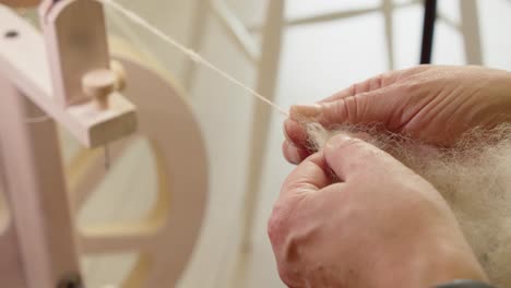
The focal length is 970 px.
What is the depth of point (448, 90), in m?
0.57
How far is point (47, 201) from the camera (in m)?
0.71
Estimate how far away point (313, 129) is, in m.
0.57
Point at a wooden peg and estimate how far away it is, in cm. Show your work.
Pixel: (99, 85)
Edge pixels: (99, 69), (102, 109)
Size in pixels = sqrt((102 - 99)^2 + (109 - 69)^2) = 40 px
Actual size: about 2.5 cm
Depth = focal length * actual size / size in pixels = 970 * 2.5 / 40 = 60.6 cm
